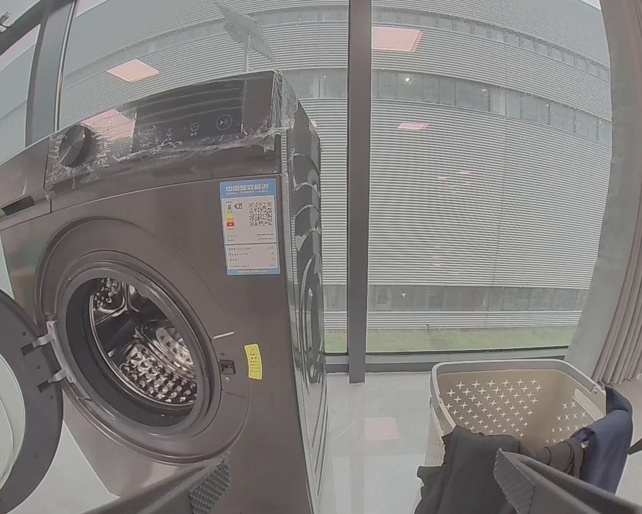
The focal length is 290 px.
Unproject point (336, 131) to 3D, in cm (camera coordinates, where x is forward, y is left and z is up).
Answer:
(100.9, -4.6, 45.0)

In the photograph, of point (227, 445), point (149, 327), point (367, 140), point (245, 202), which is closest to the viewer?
point (245, 202)

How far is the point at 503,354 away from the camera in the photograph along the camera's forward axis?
1.10m

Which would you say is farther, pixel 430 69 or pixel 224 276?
pixel 430 69

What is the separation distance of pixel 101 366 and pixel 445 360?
3.918 ft

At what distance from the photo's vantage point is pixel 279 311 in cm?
34.9

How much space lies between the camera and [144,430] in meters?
0.43

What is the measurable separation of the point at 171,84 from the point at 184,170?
1056mm

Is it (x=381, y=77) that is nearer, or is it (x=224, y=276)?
(x=224, y=276)

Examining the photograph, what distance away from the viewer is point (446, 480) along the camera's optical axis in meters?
0.32

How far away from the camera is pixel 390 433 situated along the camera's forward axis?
0.76 m

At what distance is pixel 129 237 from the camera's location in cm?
35.9

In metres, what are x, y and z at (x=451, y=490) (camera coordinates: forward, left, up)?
(0.308, -0.194, -0.347)

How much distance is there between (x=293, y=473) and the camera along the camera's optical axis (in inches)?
15.84

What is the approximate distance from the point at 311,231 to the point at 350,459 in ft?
2.09

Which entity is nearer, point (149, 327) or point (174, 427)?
point (174, 427)

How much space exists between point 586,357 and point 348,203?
1179 millimetres

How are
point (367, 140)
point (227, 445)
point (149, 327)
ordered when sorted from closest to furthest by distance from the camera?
1. point (227, 445)
2. point (149, 327)
3. point (367, 140)

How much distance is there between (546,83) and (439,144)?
569 mm

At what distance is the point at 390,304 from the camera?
1.16 m

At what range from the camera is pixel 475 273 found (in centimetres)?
109.7

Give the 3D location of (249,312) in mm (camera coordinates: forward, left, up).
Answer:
(353, 91, -68)

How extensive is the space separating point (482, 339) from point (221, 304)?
1.22 meters
